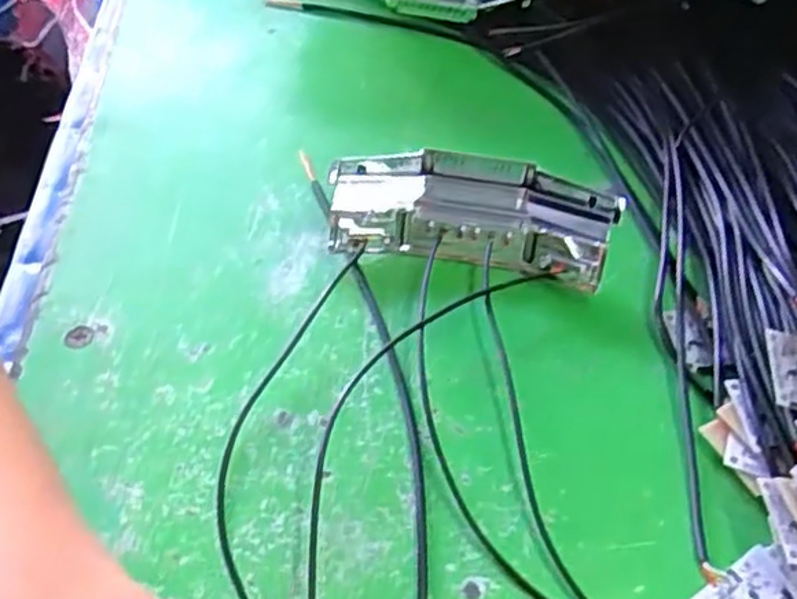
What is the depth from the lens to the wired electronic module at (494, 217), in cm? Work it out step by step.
Edges: (327, 181), (615, 225)
Physical span across the view ≈ 10.4 cm
Span in pixels = √((615 − 327)² + (225 − 181)²) = 291 px
Focal length ≈ 840 px
Distance = focal length × physical span / span in pixels = 840 × 10.4 / 291 = 30.0 cm
